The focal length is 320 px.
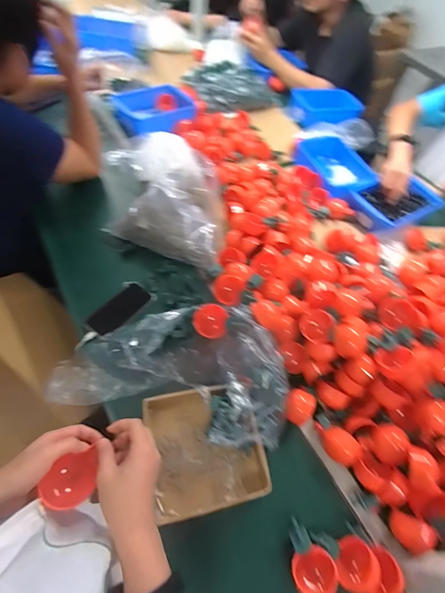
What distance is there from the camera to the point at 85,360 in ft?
2.063

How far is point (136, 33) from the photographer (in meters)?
1.314

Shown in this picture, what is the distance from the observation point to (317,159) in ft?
3.623

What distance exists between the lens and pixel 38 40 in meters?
0.784

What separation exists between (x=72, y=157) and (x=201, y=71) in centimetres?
72.7

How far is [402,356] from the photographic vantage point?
559 mm

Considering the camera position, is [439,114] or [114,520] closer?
[114,520]

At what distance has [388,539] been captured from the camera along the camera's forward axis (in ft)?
1.665

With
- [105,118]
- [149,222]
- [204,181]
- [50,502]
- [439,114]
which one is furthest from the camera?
[105,118]

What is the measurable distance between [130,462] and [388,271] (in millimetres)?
741

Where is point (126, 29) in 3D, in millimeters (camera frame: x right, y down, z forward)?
(-383, -1071, 1300)

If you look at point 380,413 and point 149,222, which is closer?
point 380,413

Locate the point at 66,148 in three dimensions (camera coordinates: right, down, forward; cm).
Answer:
(-38.9, -37.1, 81.7)

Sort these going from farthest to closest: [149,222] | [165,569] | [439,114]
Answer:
[439,114], [149,222], [165,569]

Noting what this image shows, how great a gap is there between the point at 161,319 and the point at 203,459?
27.5cm

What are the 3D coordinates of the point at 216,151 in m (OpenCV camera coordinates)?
(-0.019, -0.474, 1.044)

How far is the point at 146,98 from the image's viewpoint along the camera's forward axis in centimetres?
115.3

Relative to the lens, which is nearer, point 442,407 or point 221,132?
point 442,407

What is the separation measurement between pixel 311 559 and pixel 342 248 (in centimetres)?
68.9

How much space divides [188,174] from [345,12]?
102.4cm

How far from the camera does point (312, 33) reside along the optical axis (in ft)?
4.810

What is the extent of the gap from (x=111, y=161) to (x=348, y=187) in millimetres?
710

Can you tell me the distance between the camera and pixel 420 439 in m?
0.564
